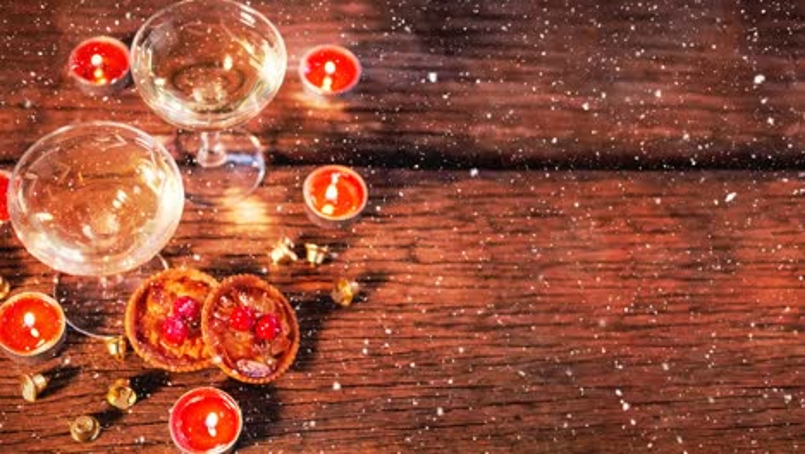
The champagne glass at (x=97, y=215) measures 10 cm across.
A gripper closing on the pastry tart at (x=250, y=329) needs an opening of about 6 cm.
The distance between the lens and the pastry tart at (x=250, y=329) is 91 cm.
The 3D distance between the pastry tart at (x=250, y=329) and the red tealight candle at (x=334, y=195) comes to 11 cm.
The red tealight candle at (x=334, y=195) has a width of 4 cm.
